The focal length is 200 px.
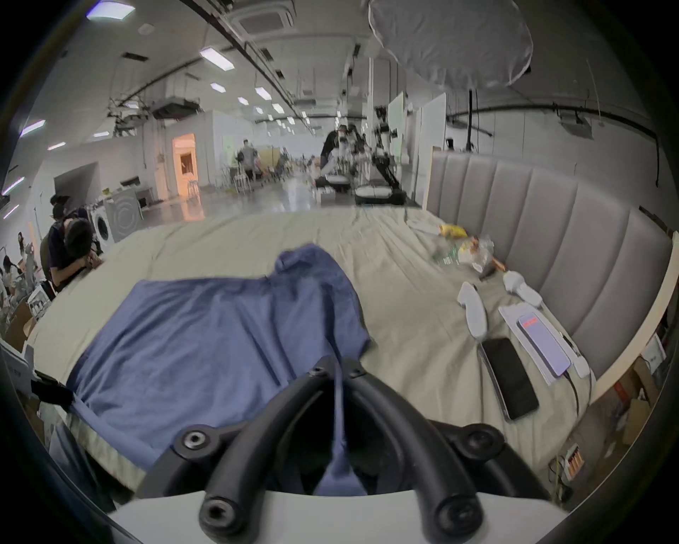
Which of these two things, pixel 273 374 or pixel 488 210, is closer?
pixel 273 374

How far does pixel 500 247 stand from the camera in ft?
1.690

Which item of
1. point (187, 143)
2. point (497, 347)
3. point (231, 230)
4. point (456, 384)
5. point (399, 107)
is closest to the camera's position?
point (456, 384)

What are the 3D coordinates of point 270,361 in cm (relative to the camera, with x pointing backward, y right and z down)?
(-27.0, -10.4, 13.4)

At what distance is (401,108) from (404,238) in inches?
146.06

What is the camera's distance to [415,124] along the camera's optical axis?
9.107 feet

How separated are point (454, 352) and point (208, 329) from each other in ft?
1.430

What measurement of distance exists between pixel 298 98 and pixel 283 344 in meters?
8.107

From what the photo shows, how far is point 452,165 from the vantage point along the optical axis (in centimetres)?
72.4

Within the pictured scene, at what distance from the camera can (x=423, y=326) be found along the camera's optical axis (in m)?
0.338

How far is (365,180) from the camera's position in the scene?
4.502m

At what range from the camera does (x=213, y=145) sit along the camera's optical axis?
4.920 metres

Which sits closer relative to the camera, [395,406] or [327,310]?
[395,406]

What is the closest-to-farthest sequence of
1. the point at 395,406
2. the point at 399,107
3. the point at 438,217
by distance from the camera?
1. the point at 395,406
2. the point at 438,217
3. the point at 399,107

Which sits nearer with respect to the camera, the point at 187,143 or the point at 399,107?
the point at 399,107

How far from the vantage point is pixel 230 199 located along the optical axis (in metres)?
4.061

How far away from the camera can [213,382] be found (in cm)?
22.8

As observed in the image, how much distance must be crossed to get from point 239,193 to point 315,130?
3.613 meters

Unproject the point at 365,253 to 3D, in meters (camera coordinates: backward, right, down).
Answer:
(-0.573, 0.075, -0.054)

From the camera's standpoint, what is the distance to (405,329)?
0.333 m

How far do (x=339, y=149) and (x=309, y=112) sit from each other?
4058 millimetres

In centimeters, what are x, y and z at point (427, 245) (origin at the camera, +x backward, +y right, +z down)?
(-61.3, 28.5, -8.6)

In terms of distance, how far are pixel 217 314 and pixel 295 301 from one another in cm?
15.9
